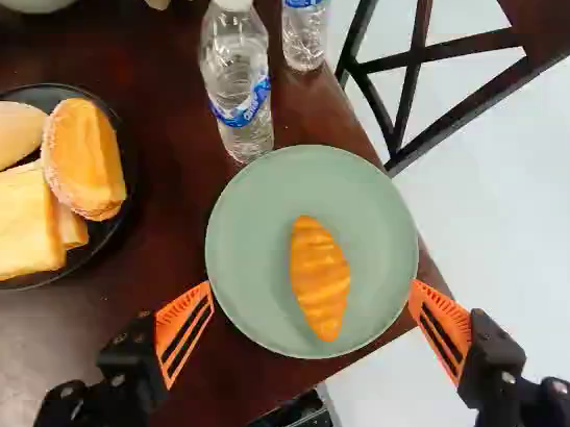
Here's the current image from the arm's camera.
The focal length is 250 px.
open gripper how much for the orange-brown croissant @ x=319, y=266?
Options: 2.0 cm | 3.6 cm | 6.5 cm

6.5 cm

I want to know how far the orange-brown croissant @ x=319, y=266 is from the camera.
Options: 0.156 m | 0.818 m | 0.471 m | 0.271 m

0.271 m

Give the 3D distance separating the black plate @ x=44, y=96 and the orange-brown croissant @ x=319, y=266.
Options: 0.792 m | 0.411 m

0.411 m

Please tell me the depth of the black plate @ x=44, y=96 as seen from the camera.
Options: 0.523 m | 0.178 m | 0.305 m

0.305 m

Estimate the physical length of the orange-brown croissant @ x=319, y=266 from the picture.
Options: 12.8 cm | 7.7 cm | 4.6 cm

12.8 cm

